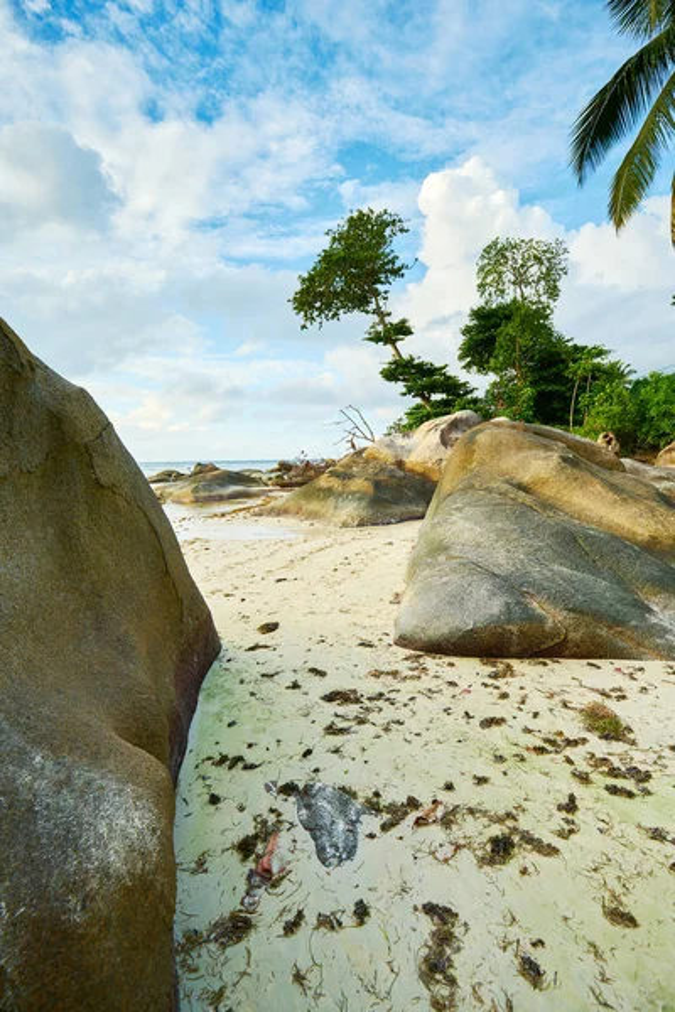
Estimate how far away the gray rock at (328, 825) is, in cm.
183.7
